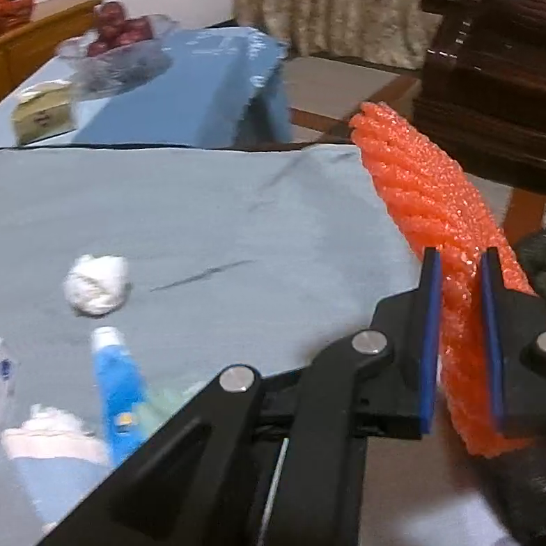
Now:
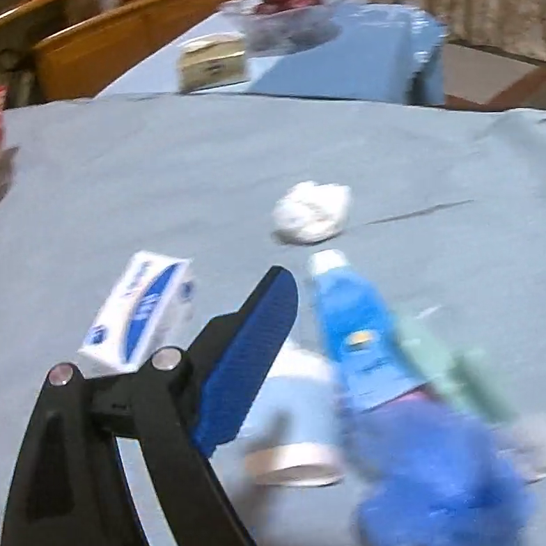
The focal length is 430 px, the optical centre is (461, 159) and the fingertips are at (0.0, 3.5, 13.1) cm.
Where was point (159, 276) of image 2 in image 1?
out of view
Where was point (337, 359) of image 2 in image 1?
[109, 440]
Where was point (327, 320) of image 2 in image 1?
[105, 398]
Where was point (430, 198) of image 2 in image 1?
[214, 259]
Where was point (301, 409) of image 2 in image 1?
[76, 489]
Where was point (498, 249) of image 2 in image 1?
[267, 316]
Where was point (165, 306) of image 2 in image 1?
out of view
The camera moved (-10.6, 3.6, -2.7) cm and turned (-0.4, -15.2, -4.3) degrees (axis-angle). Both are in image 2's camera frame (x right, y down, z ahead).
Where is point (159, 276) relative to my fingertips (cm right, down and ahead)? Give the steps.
Same point in image 1: out of view, so can't triangulate
Depth: about 24.8 cm
Right of the camera: about -22.0 cm
Down from the camera: about 8.6 cm
From the fingertips = (right, down, depth) - fingertips = (-22.0, 8.6, 24.8) - (0.0, 3.5, 13.1) = (-22.0, 5.1, 11.7) cm
Between the fingers? no
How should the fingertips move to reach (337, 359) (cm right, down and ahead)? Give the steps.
Same point in image 1: (109, 440)
Lens distortion: too large to triangulate
Depth: about 23.3 cm
Right of the camera: about -7.5 cm
Down from the camera: about 12.2 cm
From the fingertips = (right, down, depth) - fingertips = (-7.5, 12.2, 23.3) - (0.0, 3.5, 13.1) = (-7.5, 8.7, 10.2) cm
Between the fingers? no
